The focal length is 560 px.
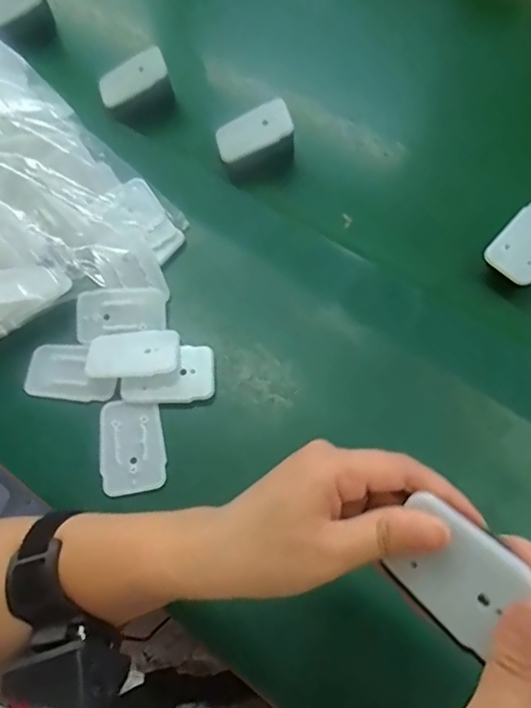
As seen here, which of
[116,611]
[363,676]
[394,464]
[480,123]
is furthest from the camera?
[480,123]

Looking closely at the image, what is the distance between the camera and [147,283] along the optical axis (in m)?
0.446

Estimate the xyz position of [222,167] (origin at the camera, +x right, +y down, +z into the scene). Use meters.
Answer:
(-0.040, -0.170, 0.515)

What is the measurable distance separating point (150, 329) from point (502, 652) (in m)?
0.314

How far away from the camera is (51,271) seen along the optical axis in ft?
1.461

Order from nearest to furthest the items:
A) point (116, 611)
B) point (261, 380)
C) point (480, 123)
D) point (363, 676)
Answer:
1. point (116, 611)
2. point (363, 676)
3. point (261, 380)
4. point (480, 123)

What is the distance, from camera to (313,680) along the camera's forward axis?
0.346m

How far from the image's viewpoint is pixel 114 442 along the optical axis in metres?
0.397

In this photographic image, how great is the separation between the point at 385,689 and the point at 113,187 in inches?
16.07

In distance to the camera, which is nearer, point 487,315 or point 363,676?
point 363,676

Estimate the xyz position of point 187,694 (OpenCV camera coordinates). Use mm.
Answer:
(-55, 241, 399)

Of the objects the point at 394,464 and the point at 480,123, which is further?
the point at 480,123

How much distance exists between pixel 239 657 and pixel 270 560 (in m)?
0.149

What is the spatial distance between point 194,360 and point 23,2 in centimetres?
42.5

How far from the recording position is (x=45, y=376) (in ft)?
1.380

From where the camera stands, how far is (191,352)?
1.390 ft

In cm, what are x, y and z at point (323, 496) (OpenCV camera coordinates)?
(2.5, 6.2, 24.4)

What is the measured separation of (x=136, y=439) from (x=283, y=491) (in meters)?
0.183

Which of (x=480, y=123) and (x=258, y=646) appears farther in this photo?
(x=480, y=123)

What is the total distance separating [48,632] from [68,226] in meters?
0.289

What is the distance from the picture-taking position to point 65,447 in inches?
18.04

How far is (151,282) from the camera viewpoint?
447 millimetres

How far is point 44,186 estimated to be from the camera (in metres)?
0.442
